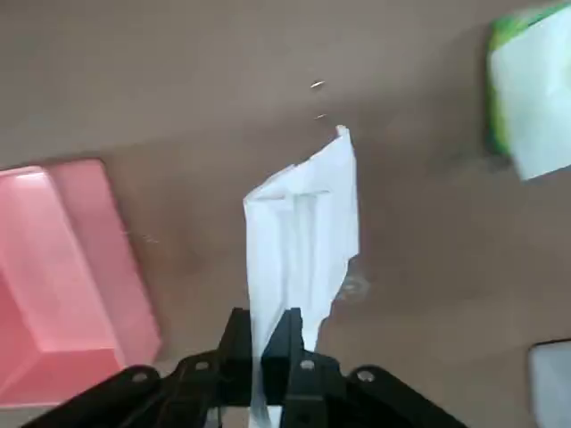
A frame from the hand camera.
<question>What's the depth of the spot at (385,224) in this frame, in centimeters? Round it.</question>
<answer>Around 44 cm.</answer>
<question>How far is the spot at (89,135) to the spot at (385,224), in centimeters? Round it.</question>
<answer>Around 40 cm.</answer>
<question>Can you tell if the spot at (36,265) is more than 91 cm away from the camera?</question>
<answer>No.</answer>
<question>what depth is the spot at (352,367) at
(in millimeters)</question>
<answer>Around 516 mm.</answer>
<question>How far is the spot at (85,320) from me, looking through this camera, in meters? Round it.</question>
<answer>Around 0.55 m.</answer>
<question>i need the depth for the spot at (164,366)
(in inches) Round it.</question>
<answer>Around 22 in.</answer>
